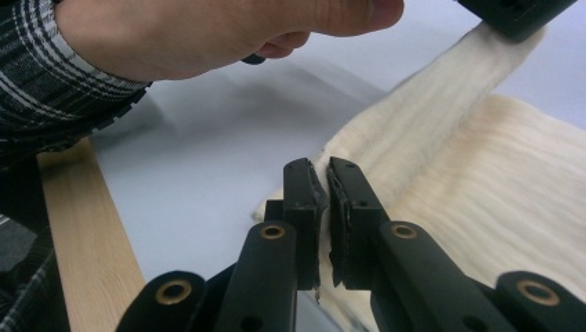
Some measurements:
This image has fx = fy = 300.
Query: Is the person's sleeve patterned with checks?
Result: Yes, the sleeve has a checked pattern.
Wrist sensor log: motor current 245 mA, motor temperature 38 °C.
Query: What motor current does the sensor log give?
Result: 245 mA
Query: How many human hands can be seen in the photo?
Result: One human hand can be seen.
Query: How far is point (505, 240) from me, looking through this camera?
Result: 13.5 cm
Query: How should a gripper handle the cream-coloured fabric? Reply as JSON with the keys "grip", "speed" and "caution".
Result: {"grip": "pinch an edge or fold gently but firmly", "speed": "slow", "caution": "avoid snagging or stretching the fabric"}
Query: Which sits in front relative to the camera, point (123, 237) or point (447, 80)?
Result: point (447, 80)
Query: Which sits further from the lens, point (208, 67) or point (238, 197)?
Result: point (238, 197)
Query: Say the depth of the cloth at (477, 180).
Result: 15.2 cm
